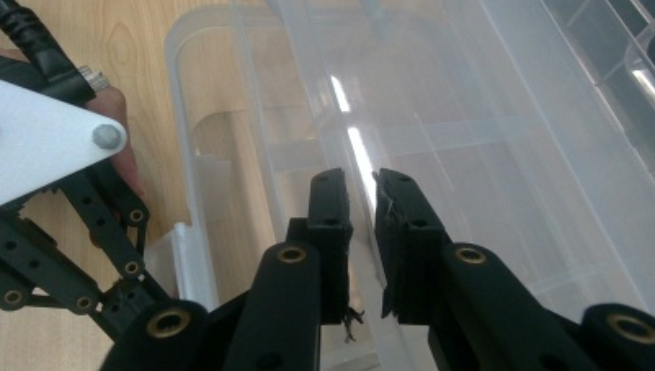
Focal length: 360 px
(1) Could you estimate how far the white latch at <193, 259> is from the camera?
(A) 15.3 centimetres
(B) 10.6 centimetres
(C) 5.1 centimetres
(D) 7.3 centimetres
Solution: (A) 15.3 centimetres
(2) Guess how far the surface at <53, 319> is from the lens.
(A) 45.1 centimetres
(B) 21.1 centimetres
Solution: (B) 21.1 centimetres
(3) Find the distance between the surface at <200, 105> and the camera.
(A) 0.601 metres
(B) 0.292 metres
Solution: (B) 0.292 metres
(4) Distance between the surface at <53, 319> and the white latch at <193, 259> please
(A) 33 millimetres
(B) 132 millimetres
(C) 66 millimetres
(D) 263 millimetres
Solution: (B) 132 millimetres
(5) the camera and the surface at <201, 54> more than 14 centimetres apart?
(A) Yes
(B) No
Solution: (A) Yes
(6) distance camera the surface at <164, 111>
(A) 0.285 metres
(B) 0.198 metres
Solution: (A) 0.285 metres
